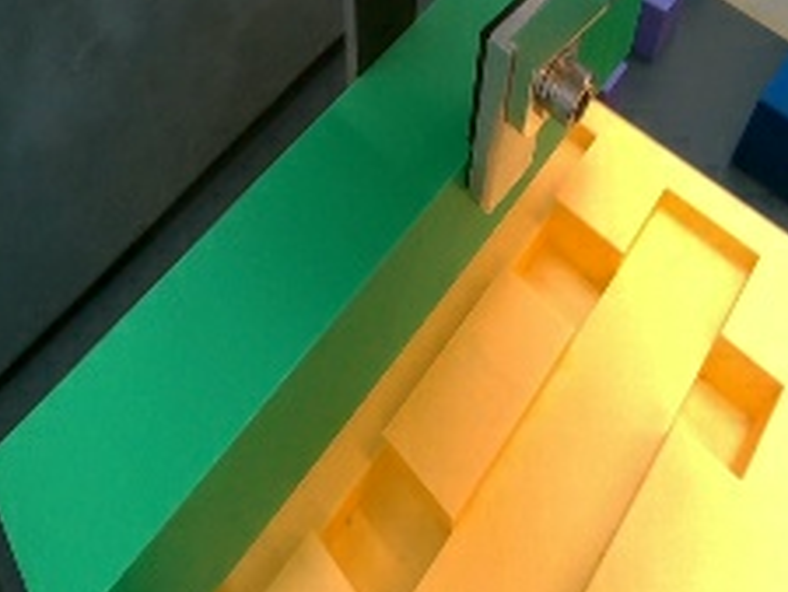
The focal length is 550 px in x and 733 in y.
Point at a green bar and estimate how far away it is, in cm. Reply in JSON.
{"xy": [134, 488], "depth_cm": 10.0}
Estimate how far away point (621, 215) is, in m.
0.225
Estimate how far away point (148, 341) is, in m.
0.113
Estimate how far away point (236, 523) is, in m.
0.119
